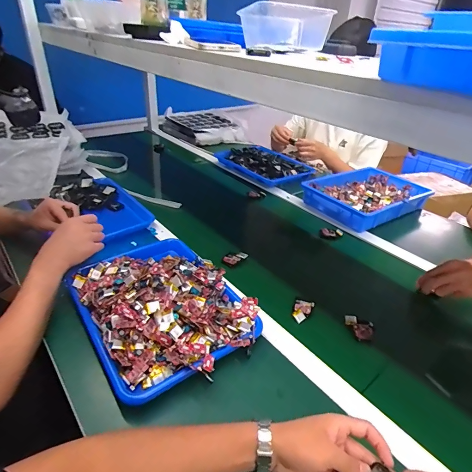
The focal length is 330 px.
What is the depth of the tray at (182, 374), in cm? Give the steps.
Endpoints: (105, 374), (242, 295)
True span ≈ 28.7 cm
Span in the image = √((242 - 105)² + (374 - 295)²) = 158 px
Depth = focal length × true span / span in the image = 330 × 28.7 / 158 = 59.9 cm
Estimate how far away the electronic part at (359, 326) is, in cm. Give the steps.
Endpoints: (344, 321), (374, 334)
True span ≈ 5.9 cm
Span in the image = √((374 - 344)² + (334 - 321)²) = 33 px
Depth = focal length × true span / span in the image = 330 × 5.9 / 33 = 59.0 cm
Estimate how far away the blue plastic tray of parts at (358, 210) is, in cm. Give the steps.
Endpoints: (315, 209), (427, 188)
True span ≈ 37.0 cm
Span in the image = √((427 - 315)² + (209 - 188)²) = 114 px
Depth = focal length × true span / span in the image = 330 × 37.0 / 114 = 107.1 cm
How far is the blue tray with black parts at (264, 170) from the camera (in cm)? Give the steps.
Endpoints: (214, 154), (315, 170)
True span ≈ 39.0 cm
Span in the image = √((315 - 214)² + (170 - 154)²) = 102 px
Depth = focal length × true span / span in the image = 330 × 39.0 / 102 = 126.2 cm
